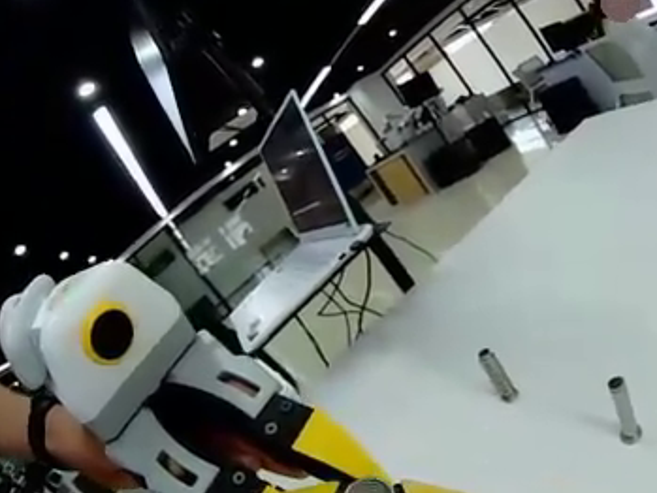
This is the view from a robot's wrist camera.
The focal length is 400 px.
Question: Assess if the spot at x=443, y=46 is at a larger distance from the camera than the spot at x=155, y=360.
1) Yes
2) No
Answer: 1

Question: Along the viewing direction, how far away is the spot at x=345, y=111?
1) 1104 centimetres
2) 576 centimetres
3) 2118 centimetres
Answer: 2

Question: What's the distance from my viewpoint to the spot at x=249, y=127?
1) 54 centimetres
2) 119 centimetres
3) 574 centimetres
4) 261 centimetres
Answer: 3

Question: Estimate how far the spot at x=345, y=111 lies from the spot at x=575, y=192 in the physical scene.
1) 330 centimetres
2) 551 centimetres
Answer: 2

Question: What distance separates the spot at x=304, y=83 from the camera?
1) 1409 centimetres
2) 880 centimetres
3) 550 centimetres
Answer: 3

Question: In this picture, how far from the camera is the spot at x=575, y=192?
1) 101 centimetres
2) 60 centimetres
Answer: 2

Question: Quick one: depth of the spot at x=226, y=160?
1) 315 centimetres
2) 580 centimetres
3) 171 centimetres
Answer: 2

